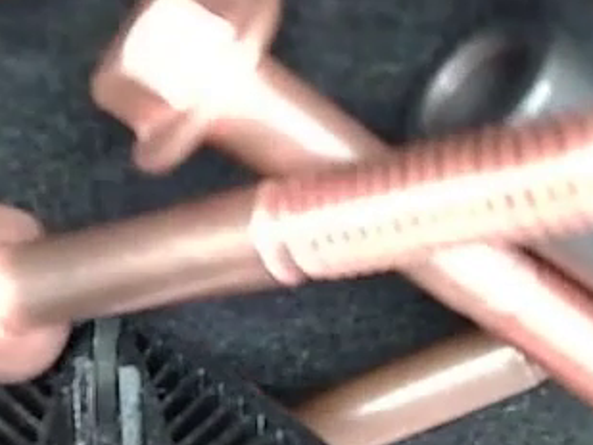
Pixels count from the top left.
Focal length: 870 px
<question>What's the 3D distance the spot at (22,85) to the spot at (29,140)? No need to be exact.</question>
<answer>8 mm</answer>
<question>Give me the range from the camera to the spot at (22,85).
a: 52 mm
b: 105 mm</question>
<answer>b</answer>
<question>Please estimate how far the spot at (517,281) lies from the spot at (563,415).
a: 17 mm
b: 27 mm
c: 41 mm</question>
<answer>c</answer>
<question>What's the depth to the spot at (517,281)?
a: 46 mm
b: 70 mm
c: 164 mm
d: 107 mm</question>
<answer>d</answer>
